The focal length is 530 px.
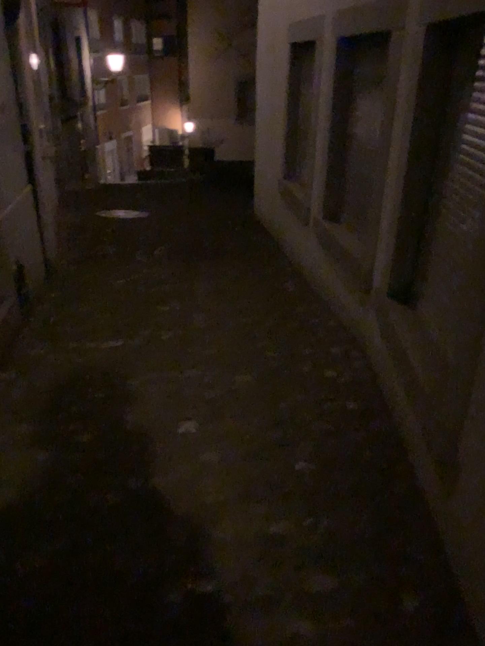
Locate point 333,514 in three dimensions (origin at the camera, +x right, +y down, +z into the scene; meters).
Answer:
(0.32, 0.69, 1.84)

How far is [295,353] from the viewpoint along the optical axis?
10.2ft

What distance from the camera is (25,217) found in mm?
3559

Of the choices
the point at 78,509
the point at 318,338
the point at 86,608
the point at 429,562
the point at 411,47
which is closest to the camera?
the point at 86,608

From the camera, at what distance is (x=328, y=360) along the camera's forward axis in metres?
3.00

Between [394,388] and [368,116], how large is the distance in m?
1.71

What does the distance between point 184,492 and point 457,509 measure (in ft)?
3.09

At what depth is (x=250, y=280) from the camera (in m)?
4.44

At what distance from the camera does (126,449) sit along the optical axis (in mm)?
2203

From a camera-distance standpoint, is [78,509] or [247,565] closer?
[247,565]

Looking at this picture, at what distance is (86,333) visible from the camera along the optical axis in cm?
334

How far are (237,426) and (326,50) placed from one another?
8.55 feet

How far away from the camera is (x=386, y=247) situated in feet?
8.23

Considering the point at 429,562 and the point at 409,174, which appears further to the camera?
the point at 409,174

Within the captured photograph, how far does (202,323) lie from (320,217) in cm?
120

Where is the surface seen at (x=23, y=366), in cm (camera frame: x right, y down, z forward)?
(-120, 28, 291)

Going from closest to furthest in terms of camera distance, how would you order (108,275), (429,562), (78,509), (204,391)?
(429,562) < (78,509) < (204,391) < (108,275)

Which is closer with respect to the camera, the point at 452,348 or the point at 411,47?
the point at 452,348

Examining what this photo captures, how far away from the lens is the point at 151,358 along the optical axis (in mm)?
3025

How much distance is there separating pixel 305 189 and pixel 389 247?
6.61 ft

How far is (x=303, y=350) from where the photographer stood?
3.13 m

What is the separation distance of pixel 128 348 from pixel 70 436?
0.93m

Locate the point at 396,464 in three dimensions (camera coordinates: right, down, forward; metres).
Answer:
(0.62, 0.59, 2.10)
